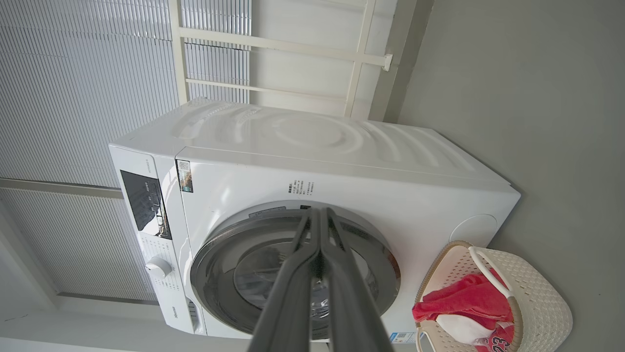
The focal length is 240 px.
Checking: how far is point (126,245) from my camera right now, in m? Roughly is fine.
2.0
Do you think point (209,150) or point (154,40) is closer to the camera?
point (209,150)
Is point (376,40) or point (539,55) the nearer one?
point (539,55)
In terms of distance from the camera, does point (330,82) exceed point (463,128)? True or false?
true
